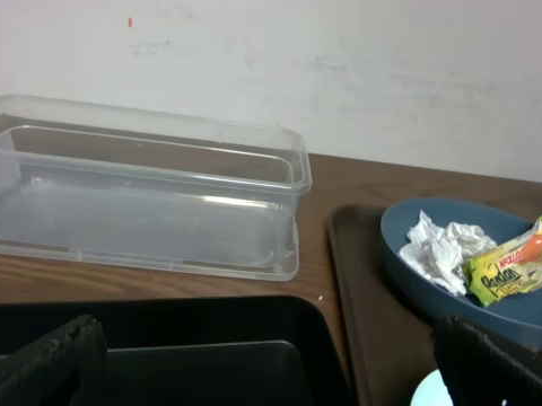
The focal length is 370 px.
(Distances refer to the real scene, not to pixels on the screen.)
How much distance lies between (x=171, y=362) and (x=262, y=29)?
45.6cm

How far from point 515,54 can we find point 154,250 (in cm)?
57.8

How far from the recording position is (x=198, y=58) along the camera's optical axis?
21.54 inches

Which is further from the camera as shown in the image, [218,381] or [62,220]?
[62,220]

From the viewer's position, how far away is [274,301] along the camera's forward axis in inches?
10.88

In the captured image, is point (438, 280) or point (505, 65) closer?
point (438, 280)

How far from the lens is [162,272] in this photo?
341mm

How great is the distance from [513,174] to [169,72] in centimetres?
60.5

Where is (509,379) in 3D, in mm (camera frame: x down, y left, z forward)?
(33, -45, 69)

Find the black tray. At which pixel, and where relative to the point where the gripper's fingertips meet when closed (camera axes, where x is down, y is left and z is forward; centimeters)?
[129, 350], offset (7.5, 10.3, 17.3)

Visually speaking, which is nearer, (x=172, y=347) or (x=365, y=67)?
(x=172, y=347)

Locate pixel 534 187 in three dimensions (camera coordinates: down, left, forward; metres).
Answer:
(-0.026, -0.449, 0.624)

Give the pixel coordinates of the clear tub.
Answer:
(117, 186)

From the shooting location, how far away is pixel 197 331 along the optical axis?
0.897 ft

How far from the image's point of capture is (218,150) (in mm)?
414

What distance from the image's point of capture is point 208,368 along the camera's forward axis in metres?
0.263

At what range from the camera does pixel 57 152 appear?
1.337 feet

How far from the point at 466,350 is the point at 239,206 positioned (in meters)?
0.262

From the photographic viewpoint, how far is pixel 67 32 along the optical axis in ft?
1.733
